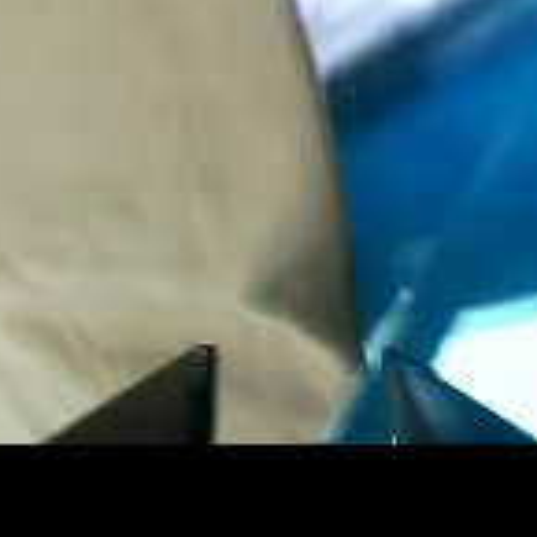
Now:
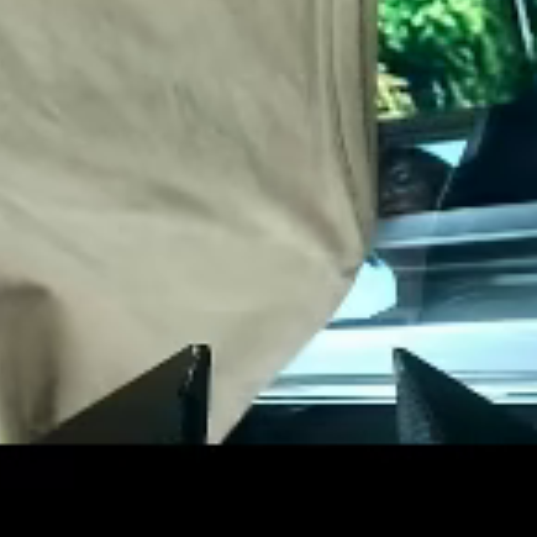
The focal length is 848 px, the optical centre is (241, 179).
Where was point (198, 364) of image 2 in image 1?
on the gripper
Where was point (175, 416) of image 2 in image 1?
on the gripper
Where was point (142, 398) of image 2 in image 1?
on the gripper
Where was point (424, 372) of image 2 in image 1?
on the gripper
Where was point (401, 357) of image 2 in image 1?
on the gripper
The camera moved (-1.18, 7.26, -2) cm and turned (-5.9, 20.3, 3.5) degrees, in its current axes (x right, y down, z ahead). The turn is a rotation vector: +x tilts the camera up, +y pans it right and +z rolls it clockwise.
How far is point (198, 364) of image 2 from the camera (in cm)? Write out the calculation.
Match in image 1: it moves with the camera, so can't triangulate
Depth by eye: about 18.1 cm
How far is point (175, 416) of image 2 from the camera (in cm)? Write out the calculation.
Match in image 1: it moves with the camera, so can't triangulate
Depth by eye: about 16.3 cm
